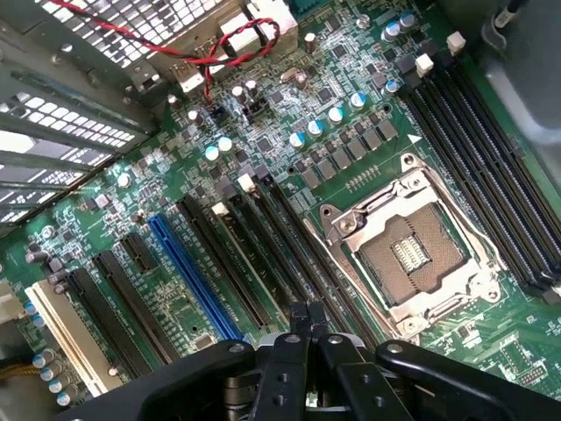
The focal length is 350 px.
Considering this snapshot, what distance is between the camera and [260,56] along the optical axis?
0.200 meters

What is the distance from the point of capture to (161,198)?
8.22 inches

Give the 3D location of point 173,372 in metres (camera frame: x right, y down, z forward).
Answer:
(-0.027, 0.041, 0.089)

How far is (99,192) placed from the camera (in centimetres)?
21.1

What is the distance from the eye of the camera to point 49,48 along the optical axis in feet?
0.417

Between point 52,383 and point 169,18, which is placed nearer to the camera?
point 169,18

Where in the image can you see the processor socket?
(412,254)

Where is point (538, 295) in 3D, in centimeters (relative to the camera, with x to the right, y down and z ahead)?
(14.2, 4.4, 18.8)

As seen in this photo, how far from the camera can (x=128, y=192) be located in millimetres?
210

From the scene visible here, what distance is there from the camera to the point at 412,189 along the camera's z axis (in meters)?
0.197

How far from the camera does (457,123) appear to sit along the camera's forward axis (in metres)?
0.198

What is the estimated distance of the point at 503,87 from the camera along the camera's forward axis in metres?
0.194

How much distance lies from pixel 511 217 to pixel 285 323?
14.5 centimetres

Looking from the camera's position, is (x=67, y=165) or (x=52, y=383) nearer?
(x=67, y=165)

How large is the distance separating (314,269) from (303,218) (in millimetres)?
31

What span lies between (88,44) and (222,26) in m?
0.065

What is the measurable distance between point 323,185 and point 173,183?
0.297 ft
